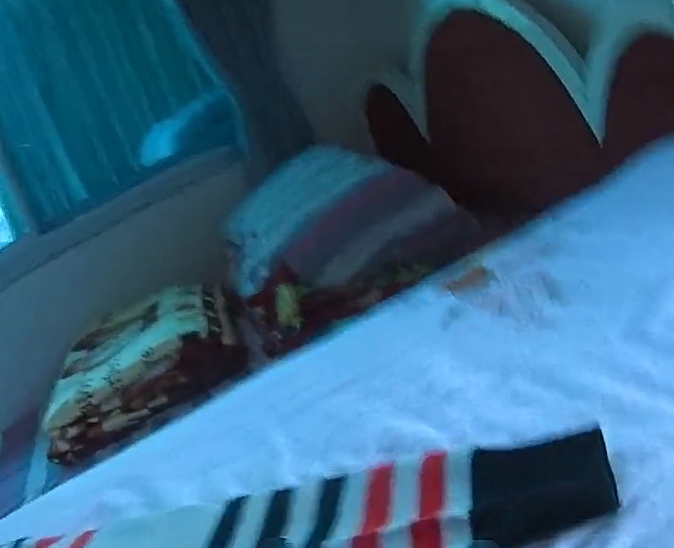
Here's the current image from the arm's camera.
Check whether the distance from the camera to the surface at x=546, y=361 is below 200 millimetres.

no

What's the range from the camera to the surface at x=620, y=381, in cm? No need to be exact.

around 35 centimetres

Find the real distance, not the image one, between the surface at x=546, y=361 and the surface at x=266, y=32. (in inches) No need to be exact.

around 66 inches

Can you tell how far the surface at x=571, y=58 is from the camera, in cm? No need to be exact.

around 107 centimetres

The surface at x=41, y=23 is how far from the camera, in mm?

around 1731 millimetres

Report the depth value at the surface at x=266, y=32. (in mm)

around 1821 millimetres

